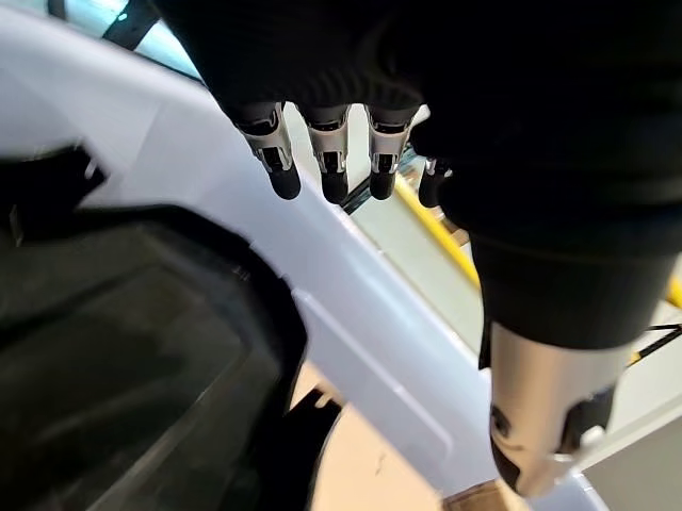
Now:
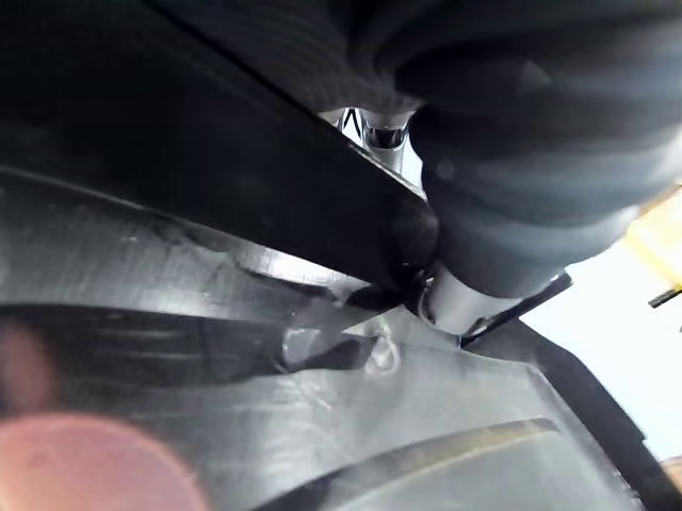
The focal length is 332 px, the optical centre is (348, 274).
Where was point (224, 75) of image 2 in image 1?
moved
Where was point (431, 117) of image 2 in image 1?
on the gripper
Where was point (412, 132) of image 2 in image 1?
on the gripper
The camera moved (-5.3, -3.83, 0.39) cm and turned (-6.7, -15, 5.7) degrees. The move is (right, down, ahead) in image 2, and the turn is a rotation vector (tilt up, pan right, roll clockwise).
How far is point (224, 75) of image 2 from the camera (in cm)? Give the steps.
In image 1: it moved, so can't triangulate
Depth by eye: about 7.1 cm
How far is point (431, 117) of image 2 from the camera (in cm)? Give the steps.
In image 1: it moves with the camera, so can't triangulate
Depth by eye: about 6.5 cm
